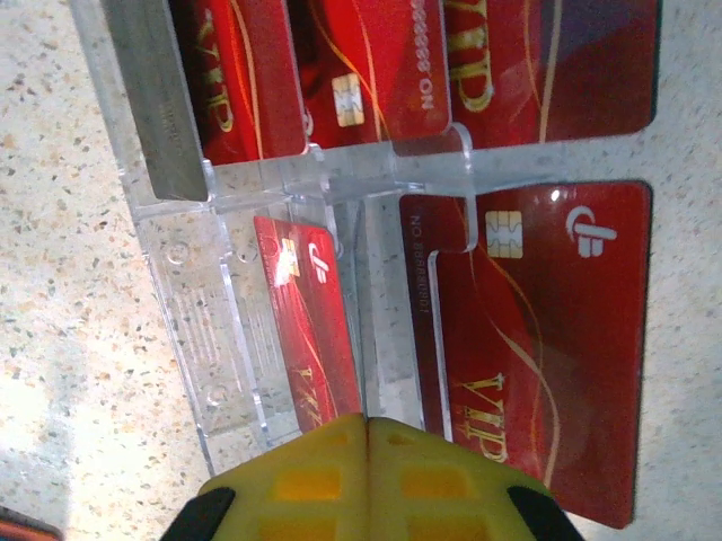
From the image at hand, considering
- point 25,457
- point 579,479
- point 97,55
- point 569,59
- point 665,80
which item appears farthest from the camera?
point 665,80

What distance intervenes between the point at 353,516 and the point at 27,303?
15.5cm

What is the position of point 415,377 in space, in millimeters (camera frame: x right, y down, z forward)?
(16, 31, 136)

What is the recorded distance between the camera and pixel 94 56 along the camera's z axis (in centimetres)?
14.3

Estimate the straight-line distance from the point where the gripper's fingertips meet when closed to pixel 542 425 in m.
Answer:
0.049

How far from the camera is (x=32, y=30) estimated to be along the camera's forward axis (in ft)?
0.450

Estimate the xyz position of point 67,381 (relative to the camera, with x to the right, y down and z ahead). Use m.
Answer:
(-0.112, 0.040, 0.165)

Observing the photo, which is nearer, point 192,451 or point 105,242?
point 105,242

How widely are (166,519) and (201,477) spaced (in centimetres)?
2.4

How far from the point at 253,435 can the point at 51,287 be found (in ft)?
0.325

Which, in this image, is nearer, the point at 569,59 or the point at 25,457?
the point at 569,59

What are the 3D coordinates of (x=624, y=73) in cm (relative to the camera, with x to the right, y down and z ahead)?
(4.7, -3.6, 7.9)

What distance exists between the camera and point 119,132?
0.494 feet

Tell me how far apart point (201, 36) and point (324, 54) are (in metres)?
0.036

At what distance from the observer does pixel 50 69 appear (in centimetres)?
14.1

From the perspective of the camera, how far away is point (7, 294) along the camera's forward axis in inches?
6.00

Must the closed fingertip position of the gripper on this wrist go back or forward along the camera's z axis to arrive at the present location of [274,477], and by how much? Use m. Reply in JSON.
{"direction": "back", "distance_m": 0.025}

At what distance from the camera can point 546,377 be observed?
108 mm

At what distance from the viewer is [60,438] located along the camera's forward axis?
17.0 centimetres

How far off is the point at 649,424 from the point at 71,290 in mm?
324

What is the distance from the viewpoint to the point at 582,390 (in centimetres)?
10.4

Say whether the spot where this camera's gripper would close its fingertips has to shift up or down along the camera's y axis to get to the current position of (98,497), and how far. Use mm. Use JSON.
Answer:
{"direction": "down", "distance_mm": 57}

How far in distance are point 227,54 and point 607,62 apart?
3.36 inches

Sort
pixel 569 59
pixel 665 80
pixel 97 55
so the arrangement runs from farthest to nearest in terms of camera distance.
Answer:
1. pixel 665 80
2. pixel 97 55
3. pixel 569 59

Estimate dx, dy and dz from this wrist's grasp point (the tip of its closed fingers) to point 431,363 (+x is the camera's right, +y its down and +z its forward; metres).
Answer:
(0.019, -0.009, 0.036)

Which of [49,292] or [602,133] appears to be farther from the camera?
[49,292]

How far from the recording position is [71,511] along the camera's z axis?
178mm
